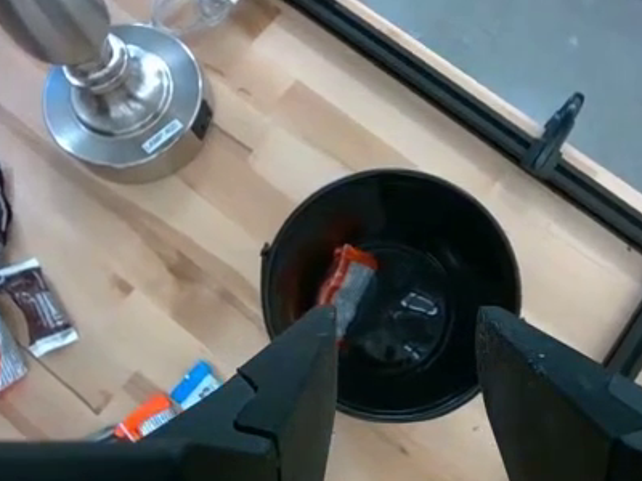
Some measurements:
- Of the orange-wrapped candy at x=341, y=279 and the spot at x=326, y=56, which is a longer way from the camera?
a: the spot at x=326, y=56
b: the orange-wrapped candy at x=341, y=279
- a
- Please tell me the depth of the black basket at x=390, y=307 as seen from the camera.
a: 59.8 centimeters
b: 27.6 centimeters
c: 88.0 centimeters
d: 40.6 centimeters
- d
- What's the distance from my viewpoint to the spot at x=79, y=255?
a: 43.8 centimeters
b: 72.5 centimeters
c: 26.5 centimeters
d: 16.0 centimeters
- a
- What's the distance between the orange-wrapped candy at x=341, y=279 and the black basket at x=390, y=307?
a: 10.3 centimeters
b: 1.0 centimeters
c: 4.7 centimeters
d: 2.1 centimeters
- c
